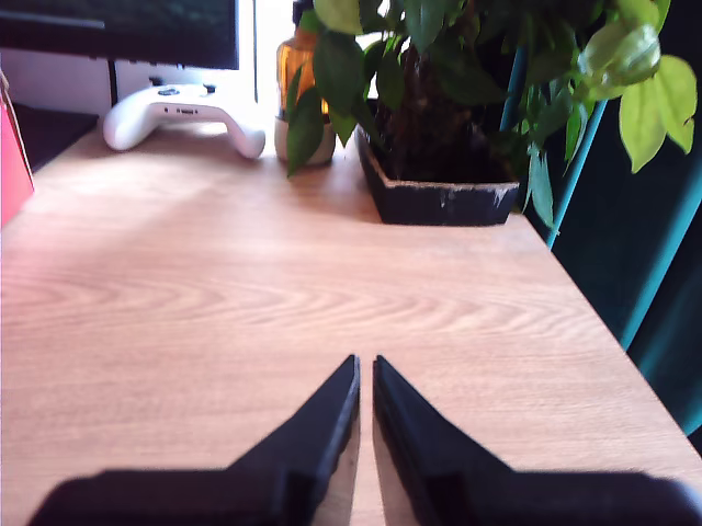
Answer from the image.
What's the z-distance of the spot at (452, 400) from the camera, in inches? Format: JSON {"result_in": 11.1}
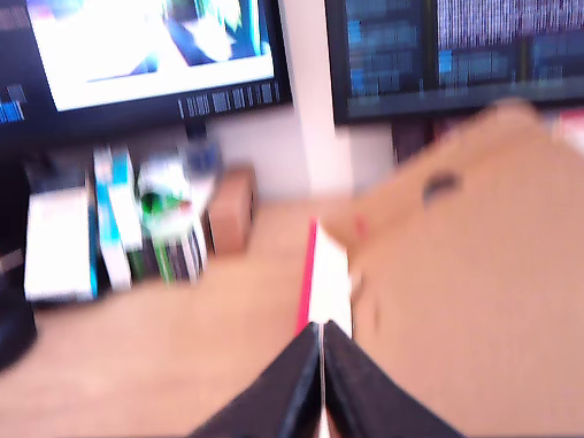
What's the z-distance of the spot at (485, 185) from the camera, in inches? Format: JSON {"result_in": 15.7}
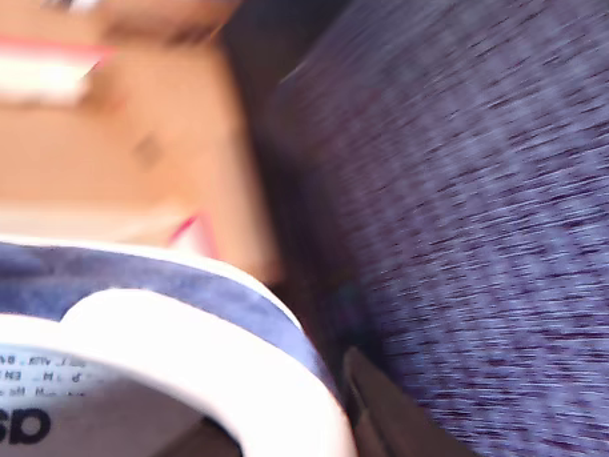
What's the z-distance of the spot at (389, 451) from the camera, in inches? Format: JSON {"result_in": 3.5}
